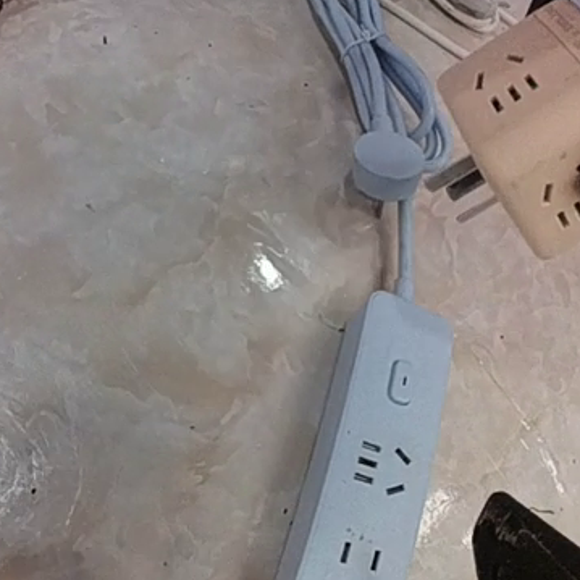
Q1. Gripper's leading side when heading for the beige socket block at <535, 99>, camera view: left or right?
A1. Right

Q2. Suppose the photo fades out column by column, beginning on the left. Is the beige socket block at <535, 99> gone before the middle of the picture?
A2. No

